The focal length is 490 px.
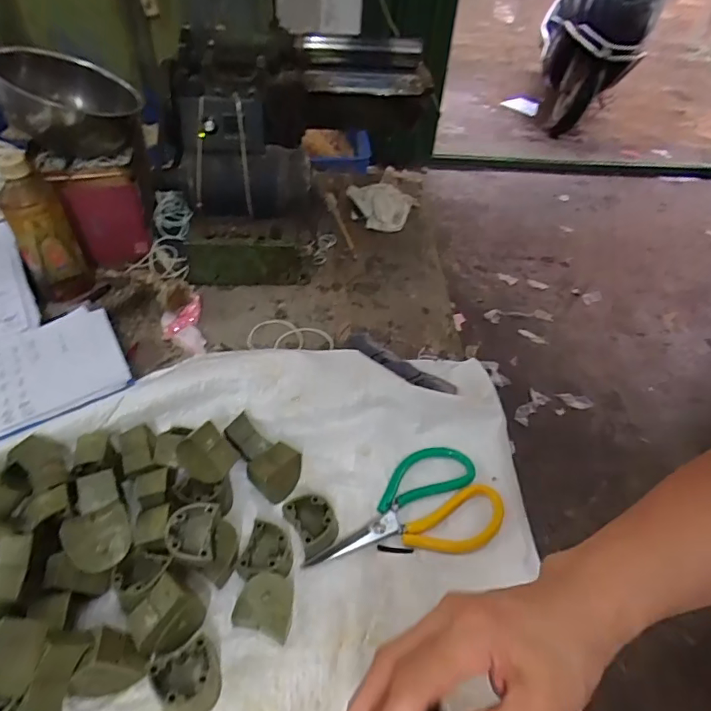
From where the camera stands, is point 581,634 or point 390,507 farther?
point 390,507

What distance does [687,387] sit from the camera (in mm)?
1588

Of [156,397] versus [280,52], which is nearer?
[156,397]

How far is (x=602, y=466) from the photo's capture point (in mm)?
1358

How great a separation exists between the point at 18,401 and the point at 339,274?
42.8 centimetres

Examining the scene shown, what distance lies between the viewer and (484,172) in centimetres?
233.8

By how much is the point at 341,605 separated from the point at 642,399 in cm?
142.9

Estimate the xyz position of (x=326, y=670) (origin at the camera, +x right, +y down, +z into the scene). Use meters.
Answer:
(-0.023, 0.243, 0.385)

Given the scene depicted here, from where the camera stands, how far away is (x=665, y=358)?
1.67 m

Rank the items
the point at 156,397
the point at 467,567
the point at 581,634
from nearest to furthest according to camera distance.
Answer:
the point at 581,634, the point at 467,567, the point at 156,397

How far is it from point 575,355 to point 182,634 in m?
1.52

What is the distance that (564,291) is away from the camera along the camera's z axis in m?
1.86

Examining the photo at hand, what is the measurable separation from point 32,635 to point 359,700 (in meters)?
0.23

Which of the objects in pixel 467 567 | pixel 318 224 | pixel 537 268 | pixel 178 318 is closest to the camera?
pixel 467 567

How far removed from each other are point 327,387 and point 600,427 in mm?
1190

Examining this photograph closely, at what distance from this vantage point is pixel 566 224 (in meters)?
2.15

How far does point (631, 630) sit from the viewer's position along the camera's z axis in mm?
274

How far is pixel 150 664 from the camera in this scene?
35.9 centimetres

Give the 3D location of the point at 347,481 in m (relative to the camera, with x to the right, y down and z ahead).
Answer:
(-0.009, 0.126, 0.496)

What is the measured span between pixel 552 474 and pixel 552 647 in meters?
1.17

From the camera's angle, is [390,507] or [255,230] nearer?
[390,507]

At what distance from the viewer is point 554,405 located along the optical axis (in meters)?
1.48

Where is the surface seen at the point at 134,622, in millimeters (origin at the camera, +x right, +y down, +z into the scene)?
(-169, 203, 373)
